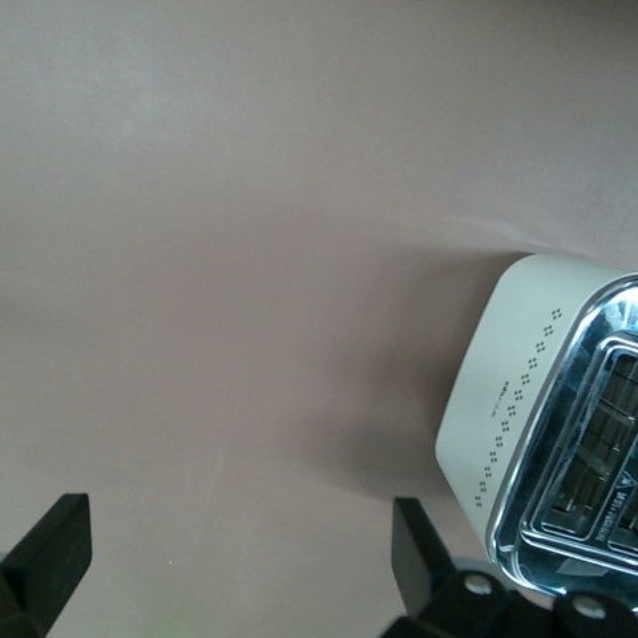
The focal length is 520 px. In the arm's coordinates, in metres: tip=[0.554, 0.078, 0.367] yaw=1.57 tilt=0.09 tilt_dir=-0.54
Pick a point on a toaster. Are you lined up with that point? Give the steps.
Toaster: pixel (570, 439)
Spot straight below the gripper: (282, 310)
Gap right in the picture ≈ 0.208 m
Gap up in the picture ≈ -0.064 m
Picture right, in the arm's axes = (cos(yaw), sin(yaw)) = (cos(1.57), sin(1.57)) = (0.001, 1.000)
Picture up, in the arm's axes = (-sin(yaw), cos(yaw)) = (-1.000, 0.001)
Move = gap right × picture right + gap up × picture up = 0.208 × (0.001, 1.000) + (-0.064) × (-1.000, 0.001) = (0.064, 0.208) m
Goal = tip + move = (0.554, 0.078) + (0.064, 0.208) = (0.618, 0.286) m
Distance to move = √(0.064² + 0.208²) = 0.218 m
Lined up (within 0.02 m)? 0.218 ≥ 0.02, so no
